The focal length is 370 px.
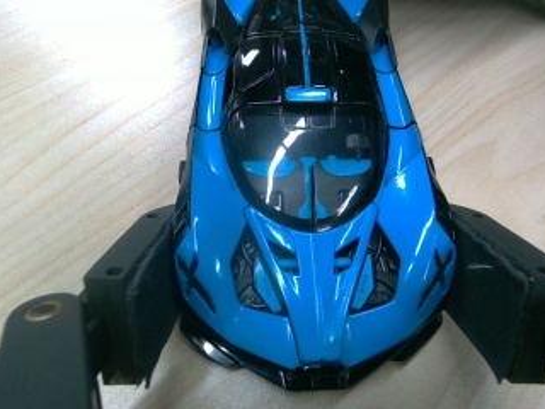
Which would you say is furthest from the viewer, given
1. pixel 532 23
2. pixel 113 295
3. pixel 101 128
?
pixel 532 23

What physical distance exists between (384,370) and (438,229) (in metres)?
0.04

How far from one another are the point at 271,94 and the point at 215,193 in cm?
2.7

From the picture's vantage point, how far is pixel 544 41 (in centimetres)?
15.9

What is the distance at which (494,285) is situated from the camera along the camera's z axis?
6.8 cm

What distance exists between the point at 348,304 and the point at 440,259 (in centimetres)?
2.2

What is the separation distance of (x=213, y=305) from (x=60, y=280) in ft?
0.19

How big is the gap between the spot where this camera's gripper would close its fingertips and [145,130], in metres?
0.07

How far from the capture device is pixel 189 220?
79mm

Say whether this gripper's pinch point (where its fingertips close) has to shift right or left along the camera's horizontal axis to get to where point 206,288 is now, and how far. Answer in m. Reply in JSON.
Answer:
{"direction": "left", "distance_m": 0.023}

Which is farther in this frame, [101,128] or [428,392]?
[101,128]

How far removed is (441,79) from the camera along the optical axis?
0.15 metres

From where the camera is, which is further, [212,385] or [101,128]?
[101,128]

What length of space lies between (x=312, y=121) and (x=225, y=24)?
0.04 meters

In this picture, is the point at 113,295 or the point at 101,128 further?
the point at 101,128

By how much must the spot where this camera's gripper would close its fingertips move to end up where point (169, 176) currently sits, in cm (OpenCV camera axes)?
(-4.4, -1.7, 0.9)

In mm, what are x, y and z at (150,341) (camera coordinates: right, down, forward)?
(-23, 26, 70)

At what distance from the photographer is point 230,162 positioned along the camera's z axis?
8.6cm

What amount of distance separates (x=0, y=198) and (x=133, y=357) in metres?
0.09

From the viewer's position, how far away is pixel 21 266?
107 millimetres

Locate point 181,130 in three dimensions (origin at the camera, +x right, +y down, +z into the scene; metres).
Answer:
(-0.033, -0.027, 0.133)

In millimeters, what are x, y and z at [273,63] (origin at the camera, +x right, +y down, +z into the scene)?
(0, -34, 90)

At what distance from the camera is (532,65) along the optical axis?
15.1cm

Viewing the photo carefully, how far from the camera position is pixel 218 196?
0.268ft

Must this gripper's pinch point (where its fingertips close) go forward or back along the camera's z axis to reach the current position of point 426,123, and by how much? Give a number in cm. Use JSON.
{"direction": "forward", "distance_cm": 2.1}

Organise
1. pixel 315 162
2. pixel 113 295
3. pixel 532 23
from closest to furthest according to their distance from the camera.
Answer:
pixel 113 295, pixel 315 162, pixel 532 23

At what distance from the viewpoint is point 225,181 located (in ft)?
0.27
